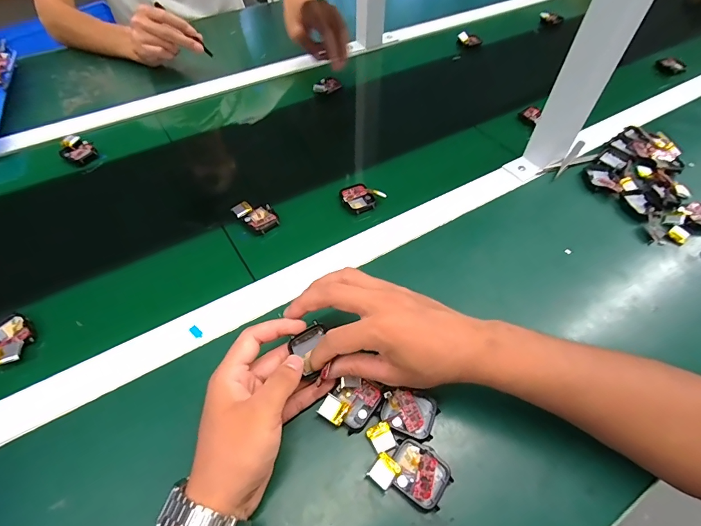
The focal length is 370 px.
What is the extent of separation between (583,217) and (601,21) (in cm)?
20.8

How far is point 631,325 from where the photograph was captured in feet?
1.224

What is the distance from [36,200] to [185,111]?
627 millimetres

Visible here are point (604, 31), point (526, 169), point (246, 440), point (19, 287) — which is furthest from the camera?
point (19, 287)

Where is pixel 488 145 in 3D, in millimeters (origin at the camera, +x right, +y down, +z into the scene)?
(217, -183, 582)

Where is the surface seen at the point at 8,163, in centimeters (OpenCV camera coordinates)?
(-51.3, -14.8, 55.6)

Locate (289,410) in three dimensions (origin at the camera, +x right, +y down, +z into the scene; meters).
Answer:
(-0.050, 0.121, 0.307)

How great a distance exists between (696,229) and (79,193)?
1365 millimetres

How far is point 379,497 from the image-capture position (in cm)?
28.6

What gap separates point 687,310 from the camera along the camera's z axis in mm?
380

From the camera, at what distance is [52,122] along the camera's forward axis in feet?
1.828

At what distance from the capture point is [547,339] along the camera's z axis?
0.288 metres

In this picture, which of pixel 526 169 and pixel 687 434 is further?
pixel 526 169

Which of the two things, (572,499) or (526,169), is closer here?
(572,499)

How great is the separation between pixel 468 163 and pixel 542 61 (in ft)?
1.249

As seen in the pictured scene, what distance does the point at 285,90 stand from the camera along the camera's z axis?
0.966 metres

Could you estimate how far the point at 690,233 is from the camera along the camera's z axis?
0.436m

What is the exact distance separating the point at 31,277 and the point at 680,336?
4.528 feet

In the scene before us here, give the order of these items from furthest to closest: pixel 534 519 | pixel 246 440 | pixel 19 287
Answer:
pixel 19 287, pixel 534 519, pixel 246 440

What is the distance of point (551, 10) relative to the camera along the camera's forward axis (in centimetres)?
78.0

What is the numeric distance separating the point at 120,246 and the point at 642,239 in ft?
4.370

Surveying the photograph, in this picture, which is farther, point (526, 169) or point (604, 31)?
point (526, 169)

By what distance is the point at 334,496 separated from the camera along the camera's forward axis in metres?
0.289
